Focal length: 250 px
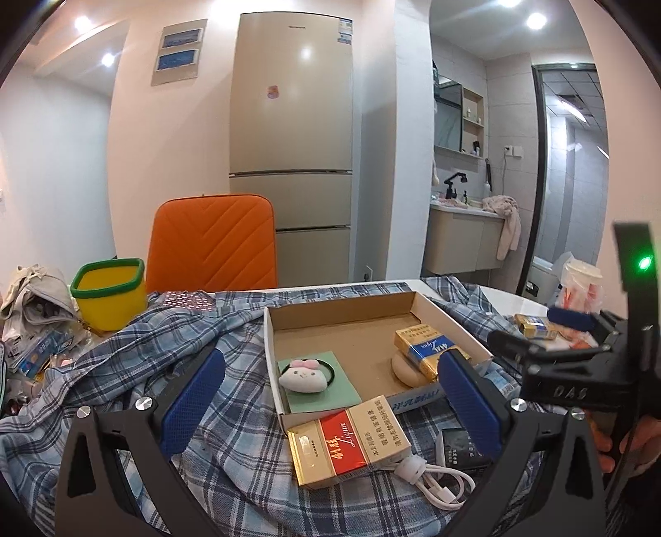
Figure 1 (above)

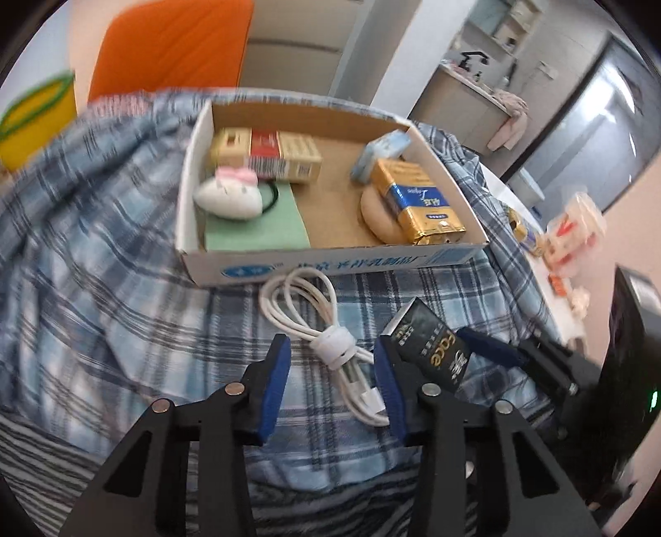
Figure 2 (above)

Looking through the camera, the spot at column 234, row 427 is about 0.060 metres away.
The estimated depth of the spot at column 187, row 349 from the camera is 0.122 metres.
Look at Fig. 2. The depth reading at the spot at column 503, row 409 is 0.060 metres.
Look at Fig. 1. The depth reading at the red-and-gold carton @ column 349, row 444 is 0.161 metres.
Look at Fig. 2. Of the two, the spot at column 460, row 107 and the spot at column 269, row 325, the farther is the spot at column 460, row 107.
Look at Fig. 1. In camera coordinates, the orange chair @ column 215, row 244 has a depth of 0.538 metres.
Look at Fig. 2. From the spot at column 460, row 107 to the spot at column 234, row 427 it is 1.561 metres.
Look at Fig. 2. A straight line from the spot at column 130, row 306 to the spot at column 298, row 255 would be 0.112 metres long.
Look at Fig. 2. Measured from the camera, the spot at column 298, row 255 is 0.140 metres away.
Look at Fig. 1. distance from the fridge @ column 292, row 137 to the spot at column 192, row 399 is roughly 1.038 metres
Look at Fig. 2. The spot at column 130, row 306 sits 0.121 metres from the camera.
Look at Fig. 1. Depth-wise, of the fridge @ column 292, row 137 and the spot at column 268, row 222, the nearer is the spot at column 268, row 222.
